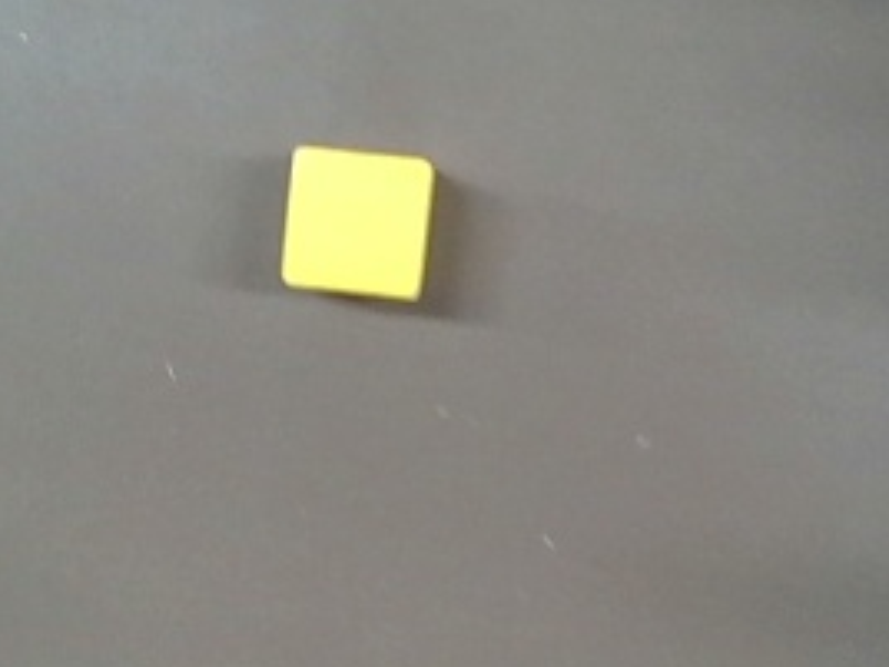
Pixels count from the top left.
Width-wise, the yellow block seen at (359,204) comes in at 50 millimeters.
